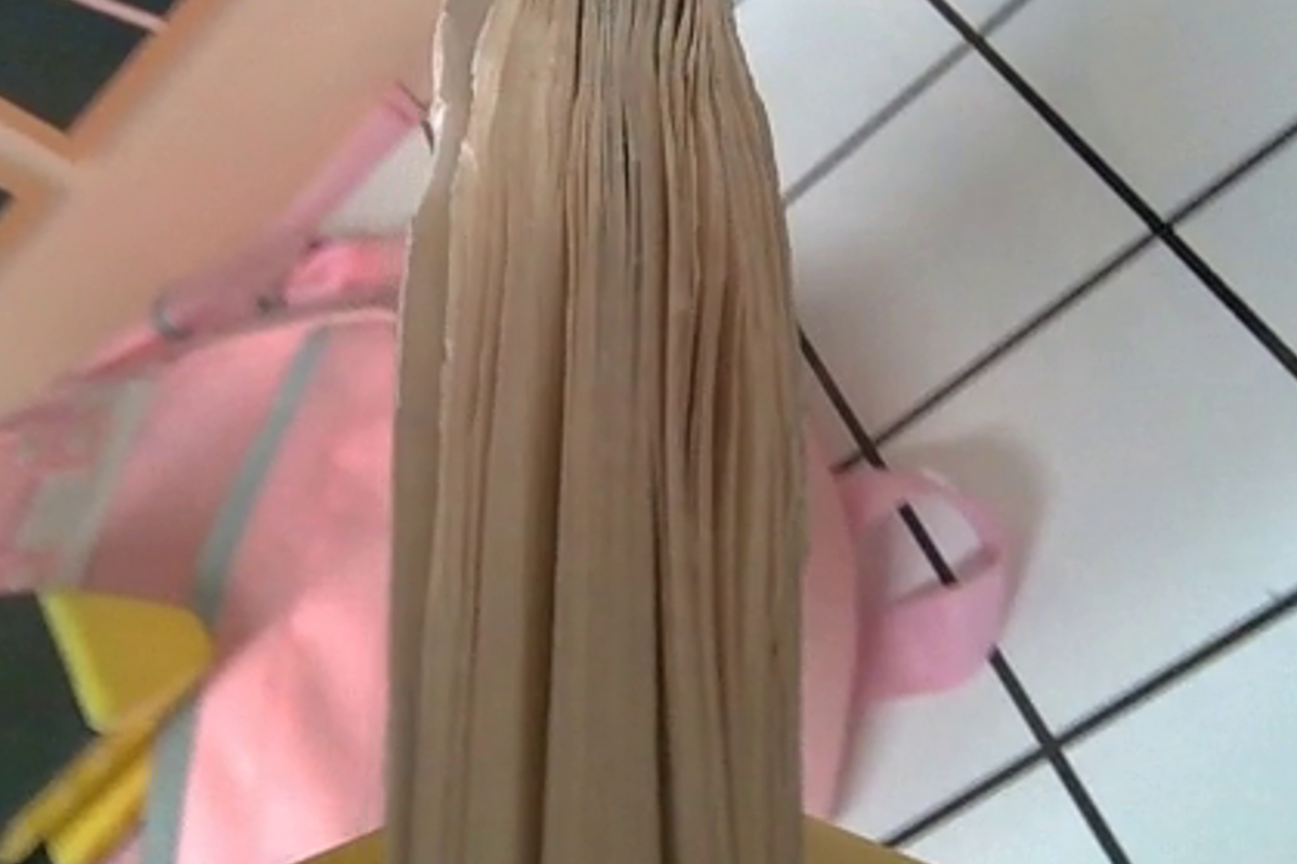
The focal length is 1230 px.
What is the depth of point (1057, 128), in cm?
36.3
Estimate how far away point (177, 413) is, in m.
0.423
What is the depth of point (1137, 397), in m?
0.317
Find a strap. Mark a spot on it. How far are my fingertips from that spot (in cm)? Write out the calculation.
Where the fingertips would meet: at (592, 848), depth ≈ 9.3 cm
Strap: at (927, 639), depth ≈ 32.9 cm
Ahead = object depth − fingertip depth = 32.9 − 9.3 = 23.6 cm
Right of the fingertips ≈ 9.5 cm
Down from the fingertips ≈ 3.1 cm
Straight-line distance = √(ahead² + right² + down²) = √(23.6² + 9.5² + 3.1²) = 25.6 cm
